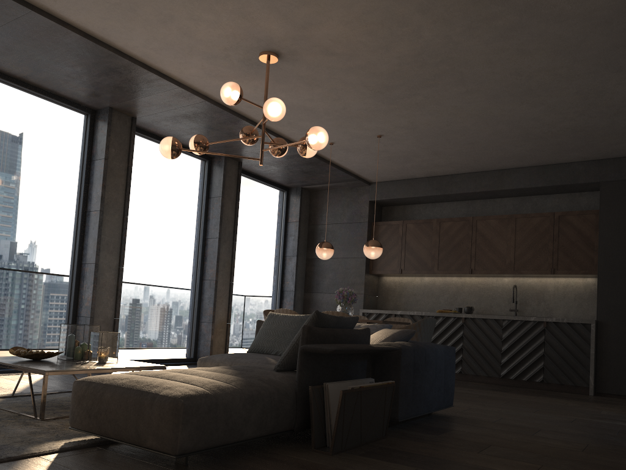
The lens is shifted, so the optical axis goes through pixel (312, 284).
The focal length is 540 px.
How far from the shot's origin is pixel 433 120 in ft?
20.0

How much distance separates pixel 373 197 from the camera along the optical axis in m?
8.89

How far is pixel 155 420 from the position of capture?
2.46m

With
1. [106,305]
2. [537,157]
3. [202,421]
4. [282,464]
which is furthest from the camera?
[537,157]

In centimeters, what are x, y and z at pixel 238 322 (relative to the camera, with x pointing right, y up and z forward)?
(-118, -59, 848)

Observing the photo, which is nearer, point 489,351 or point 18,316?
point 18,316

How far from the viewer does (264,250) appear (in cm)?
899

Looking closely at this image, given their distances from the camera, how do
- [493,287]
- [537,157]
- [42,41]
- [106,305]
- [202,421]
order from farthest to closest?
[493,287]
[537,157]
[106,305]
[42,41]
[202,421]

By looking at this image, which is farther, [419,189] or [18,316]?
[419,189]

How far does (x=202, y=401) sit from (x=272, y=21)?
316 centimetres

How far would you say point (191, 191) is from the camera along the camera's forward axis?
300 inches

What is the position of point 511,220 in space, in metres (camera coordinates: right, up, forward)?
(2.86, 0.92, 7.75)

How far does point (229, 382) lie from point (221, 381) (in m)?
0.05

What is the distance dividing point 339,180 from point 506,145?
9.15 ft

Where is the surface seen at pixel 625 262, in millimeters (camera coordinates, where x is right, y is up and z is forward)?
(3919, 280, 6780)

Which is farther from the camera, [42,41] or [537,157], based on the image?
[537,157]

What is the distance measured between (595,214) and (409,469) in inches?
228

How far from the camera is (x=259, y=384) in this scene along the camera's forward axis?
298 cm

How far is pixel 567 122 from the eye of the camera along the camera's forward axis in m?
5.93

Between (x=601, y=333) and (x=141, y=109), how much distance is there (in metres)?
6.25

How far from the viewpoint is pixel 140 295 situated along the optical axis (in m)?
6.92

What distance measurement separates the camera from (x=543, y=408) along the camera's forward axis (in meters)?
5.32

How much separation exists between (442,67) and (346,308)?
2.96 m
